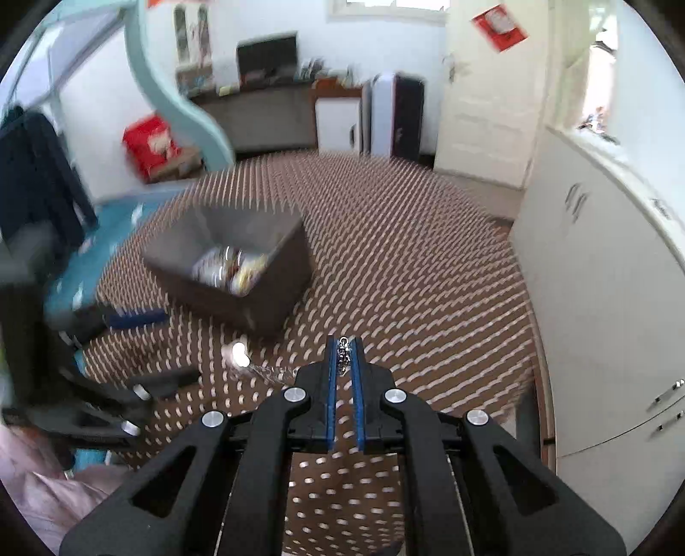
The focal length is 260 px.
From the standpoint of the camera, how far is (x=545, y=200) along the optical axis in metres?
0.86

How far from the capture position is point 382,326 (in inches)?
8.70

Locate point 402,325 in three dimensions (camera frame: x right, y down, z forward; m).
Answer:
(0.052, 0.040, 0.221)

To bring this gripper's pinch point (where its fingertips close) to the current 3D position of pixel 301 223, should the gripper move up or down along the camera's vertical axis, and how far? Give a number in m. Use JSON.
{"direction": "up", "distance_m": 0.081}

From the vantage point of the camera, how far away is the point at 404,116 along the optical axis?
1411mm

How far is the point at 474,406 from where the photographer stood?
0.17 meters

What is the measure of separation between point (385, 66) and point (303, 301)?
2067 mm

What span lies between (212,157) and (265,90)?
1.08 meters

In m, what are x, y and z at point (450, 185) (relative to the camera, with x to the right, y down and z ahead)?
(0.177, -0.154, 0.390)

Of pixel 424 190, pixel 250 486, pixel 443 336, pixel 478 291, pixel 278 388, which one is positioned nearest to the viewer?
pixel 250 486

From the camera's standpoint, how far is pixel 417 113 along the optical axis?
1.38m

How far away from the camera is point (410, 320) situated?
224mm

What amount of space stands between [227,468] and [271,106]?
2.45m

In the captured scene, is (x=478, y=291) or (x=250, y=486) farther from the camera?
(x=478, y=291)

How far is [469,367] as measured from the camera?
18.9cm

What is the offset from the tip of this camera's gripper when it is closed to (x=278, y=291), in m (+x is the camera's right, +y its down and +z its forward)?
(-0.050, -0.027, 0.070)

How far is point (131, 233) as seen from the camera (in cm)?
34.2

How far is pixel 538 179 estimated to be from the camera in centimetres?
89.9

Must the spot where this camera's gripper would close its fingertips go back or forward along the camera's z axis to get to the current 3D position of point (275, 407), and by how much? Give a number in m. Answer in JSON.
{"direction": "back", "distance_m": 0.060}

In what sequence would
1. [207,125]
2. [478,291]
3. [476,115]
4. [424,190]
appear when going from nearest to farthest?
[478,291], [424,190], [207,125], [476,115]

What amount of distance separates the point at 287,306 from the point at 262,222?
8.8cm

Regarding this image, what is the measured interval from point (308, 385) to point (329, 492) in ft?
0.37

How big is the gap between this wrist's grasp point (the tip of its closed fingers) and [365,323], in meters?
0.10

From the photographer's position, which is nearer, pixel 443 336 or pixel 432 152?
pixel 443 336

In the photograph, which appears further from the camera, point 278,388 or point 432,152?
point 432,152

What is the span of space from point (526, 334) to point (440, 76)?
6.845 feet

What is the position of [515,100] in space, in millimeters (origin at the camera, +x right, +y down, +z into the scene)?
(1311, -1353, 1325)
